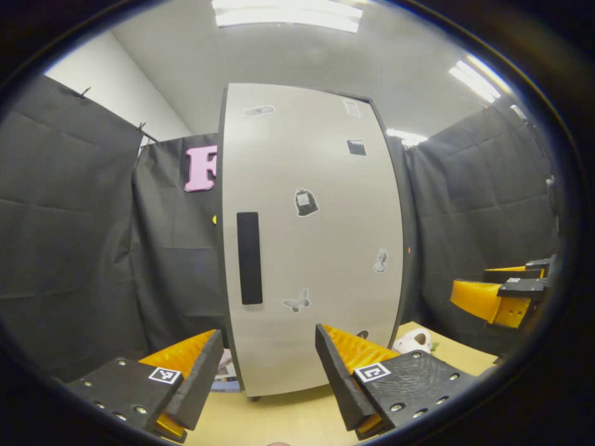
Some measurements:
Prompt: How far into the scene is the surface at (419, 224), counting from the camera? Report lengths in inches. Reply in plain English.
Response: The camera sees the surface at (419, 224) at a depth of 46.1 in.

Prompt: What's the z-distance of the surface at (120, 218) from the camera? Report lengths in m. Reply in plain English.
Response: Measured from the camera, the surface at (120, 218) is 0.757 m away.

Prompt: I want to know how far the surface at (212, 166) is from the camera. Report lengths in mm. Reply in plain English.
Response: The surface at (212, 166) lies at roughly 1057 mm from the camera.

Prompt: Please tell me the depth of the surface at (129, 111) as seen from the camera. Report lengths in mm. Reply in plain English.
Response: From the viewpoint of this photo, the surface at (129, 111) is 1068 mm away.

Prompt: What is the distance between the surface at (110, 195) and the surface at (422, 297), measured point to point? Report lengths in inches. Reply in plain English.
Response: As the crow flies, the surface at (110, 195) to the surface at (422, 297) is 79.2 in.

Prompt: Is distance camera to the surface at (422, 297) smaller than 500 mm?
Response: no

